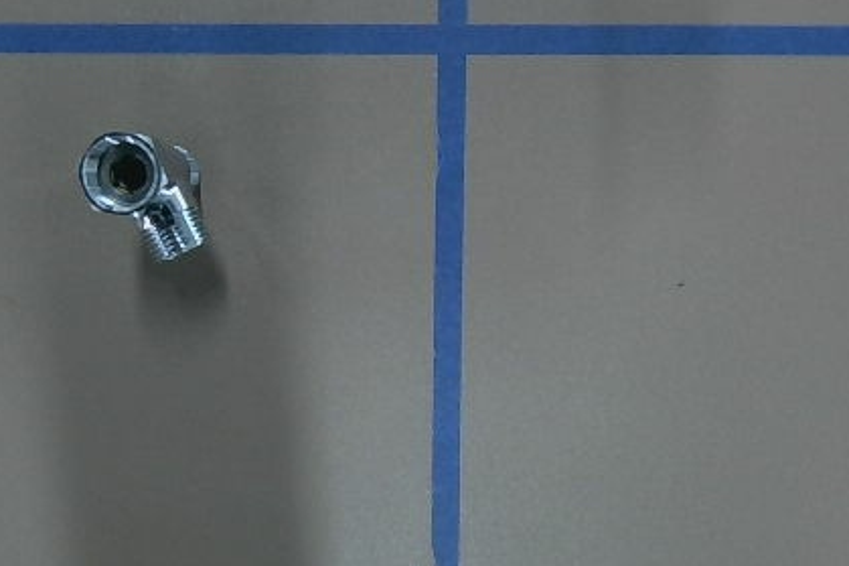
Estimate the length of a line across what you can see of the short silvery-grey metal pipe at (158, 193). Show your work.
Physical size ≈ 4.3 cm
Opposite edges: (96, 141), (203, 231)
Apparent size = √((203 − 96)² + (231 − 141)²) = 140 px
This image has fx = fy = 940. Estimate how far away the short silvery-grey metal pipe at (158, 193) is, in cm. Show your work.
Distance = focal length × physical size ÷ apparent size = 940 × 4.3 ÷ 140 = 28.9 cm
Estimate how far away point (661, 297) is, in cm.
33.0
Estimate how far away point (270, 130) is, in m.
0.33
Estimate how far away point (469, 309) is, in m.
0.33
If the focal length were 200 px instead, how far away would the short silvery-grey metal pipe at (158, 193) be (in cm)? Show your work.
Distance = focal length × physical size ÷ apparent size = 200 × 4.3 ÷ 140 = 6.1 cm
